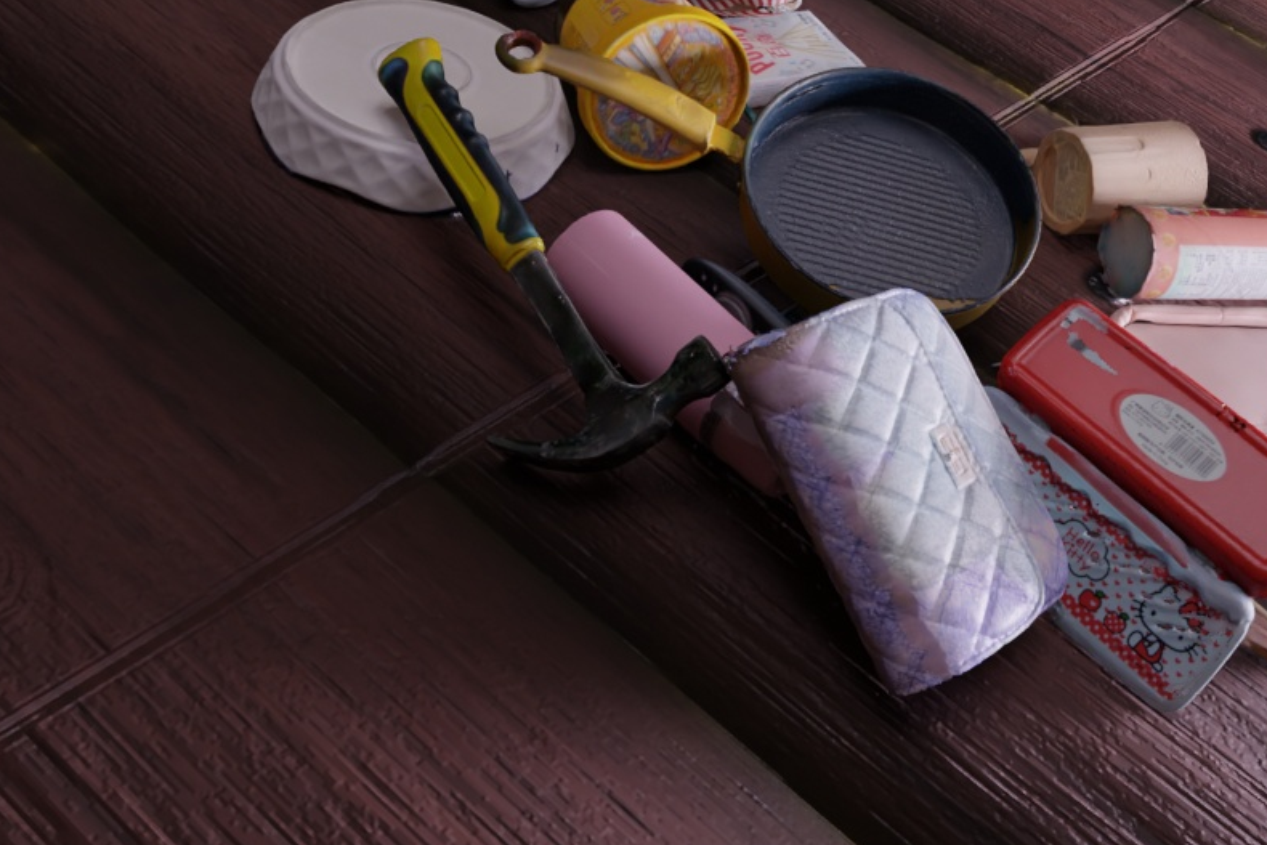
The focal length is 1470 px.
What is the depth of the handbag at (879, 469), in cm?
75.8
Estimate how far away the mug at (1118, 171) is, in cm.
112.3
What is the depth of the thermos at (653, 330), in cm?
83.4
